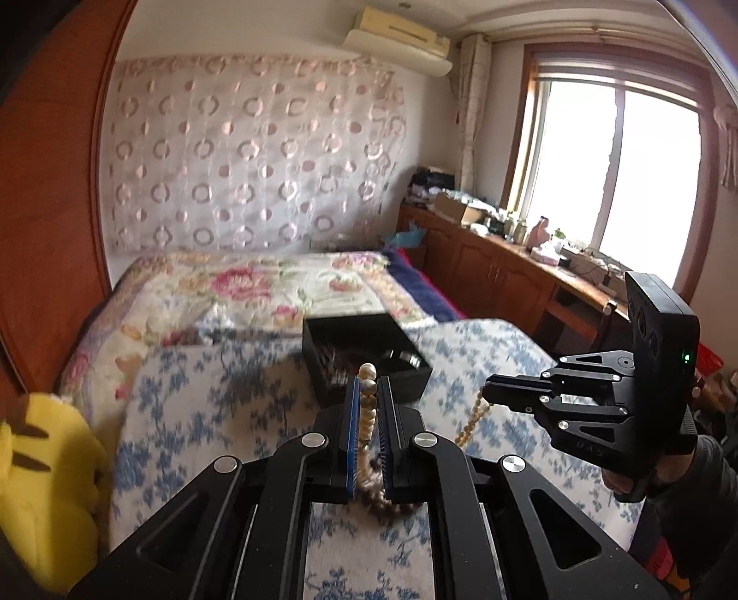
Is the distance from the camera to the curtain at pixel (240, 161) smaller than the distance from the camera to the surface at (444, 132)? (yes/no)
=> Yes.
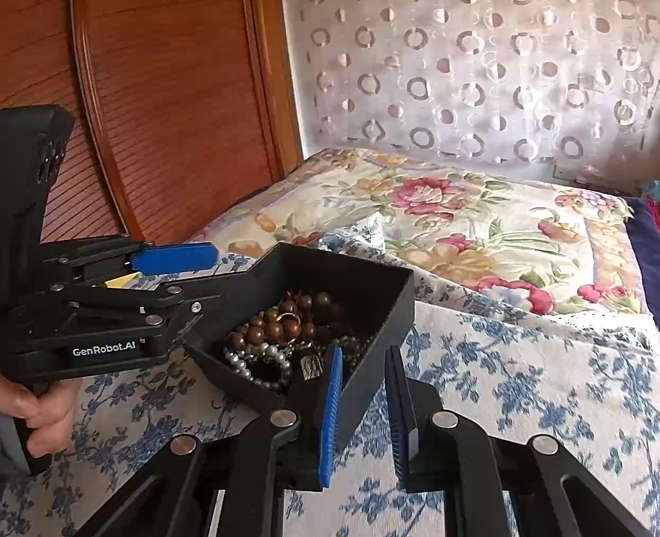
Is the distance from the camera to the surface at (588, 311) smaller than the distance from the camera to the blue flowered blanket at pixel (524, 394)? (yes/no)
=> No.
